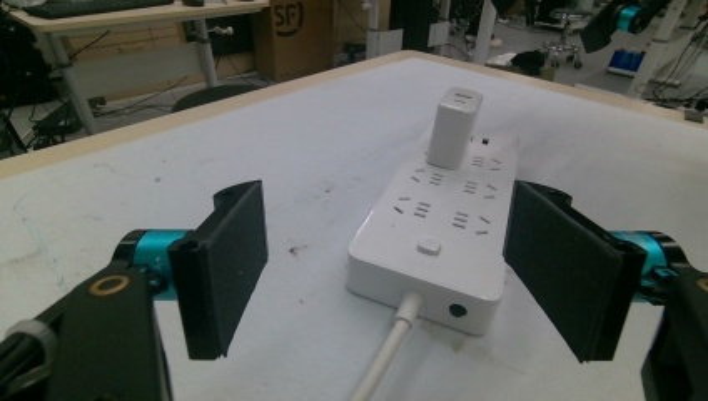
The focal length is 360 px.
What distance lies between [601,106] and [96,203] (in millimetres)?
603

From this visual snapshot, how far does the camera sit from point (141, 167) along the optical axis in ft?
1.082

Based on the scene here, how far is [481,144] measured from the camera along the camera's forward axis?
32.2 centimetres

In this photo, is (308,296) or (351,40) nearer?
(308,296)

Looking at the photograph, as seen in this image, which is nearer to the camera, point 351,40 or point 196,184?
point 196,184

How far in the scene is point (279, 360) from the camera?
0.184 m

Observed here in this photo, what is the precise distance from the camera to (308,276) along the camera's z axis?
0.230 m

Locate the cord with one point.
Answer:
[384, 355]

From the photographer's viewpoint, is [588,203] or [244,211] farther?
[588,203]

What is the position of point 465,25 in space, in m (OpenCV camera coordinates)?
(0.856, -1.351, 2.789)

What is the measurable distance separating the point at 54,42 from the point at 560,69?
3.361 metres

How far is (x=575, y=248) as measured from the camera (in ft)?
0.262

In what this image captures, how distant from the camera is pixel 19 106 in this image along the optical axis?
81.56 inches

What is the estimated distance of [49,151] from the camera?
35.7 centimetres

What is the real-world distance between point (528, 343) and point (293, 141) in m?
0.281

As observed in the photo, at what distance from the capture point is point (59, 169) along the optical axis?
324 mm

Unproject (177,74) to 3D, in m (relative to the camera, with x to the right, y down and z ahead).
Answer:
(-0.857, -0.613, 1.749)

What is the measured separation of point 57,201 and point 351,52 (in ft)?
10.052
